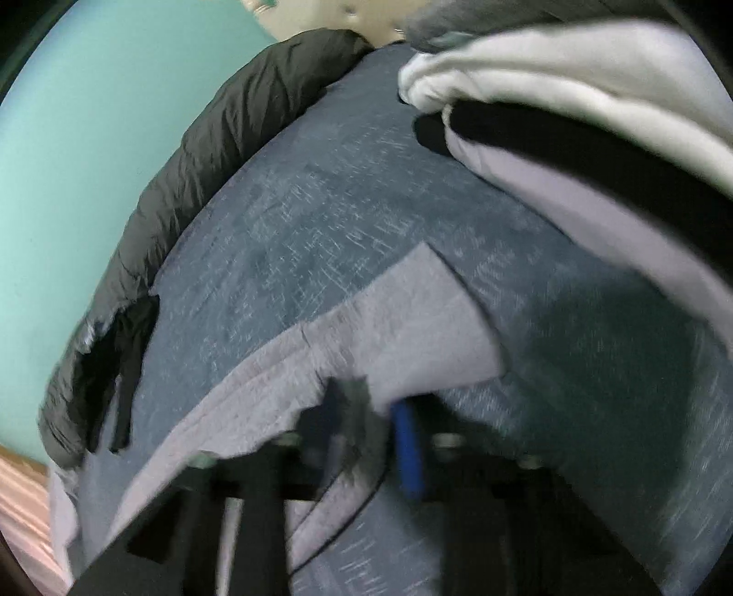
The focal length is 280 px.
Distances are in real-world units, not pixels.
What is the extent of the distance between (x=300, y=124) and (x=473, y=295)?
0.521 m

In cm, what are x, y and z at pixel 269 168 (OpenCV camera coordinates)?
(-16.2, -24.2, 40.7)

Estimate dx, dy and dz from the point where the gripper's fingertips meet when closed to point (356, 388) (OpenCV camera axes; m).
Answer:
(-0.006, -0.002, -0.004)

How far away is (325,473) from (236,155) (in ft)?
2.047

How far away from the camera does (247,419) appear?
153 millimetres

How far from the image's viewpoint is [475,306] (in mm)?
113

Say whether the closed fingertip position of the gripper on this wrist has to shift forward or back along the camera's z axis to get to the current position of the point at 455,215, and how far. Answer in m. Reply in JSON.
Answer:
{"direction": "forward", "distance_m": 0.021}

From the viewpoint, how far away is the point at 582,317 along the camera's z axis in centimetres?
8.9

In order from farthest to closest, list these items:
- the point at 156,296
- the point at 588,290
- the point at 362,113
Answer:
the point at 156,296 → the point at 362,113 → the point at 588,290

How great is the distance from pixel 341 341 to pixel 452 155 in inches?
5.63

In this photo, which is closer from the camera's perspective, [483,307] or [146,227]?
[483,307]

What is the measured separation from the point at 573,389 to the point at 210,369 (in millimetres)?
263

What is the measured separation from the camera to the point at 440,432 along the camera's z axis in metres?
0.081

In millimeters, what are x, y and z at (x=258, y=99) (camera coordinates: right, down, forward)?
(-226, -447, 432)

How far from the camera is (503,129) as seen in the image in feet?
0.327

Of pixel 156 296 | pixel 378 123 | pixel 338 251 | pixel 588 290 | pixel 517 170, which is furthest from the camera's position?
pixel 156 296

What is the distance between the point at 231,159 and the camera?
48.5cm

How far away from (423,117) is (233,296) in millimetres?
235

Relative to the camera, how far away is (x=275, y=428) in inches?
5.43

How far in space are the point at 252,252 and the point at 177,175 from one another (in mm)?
413

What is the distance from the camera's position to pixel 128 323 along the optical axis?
44.6 cm

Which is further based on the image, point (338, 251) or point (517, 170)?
point (338, 251)

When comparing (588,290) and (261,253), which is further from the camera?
(261,253)

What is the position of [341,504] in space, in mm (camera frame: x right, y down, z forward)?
(-11, 86, 104)

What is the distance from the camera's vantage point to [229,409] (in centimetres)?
16.6

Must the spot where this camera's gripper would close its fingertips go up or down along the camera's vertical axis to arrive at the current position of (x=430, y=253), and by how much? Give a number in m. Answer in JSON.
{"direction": "up", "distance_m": 0.066}

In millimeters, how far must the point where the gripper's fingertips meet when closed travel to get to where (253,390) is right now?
79
